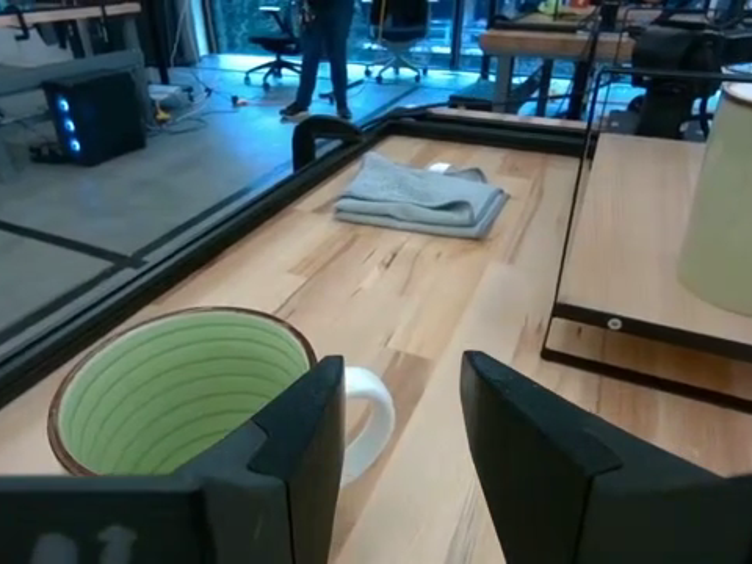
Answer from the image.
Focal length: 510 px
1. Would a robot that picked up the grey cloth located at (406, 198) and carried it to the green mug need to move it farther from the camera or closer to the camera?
closer
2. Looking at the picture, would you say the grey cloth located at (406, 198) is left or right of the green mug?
right
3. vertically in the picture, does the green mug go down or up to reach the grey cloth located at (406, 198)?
up
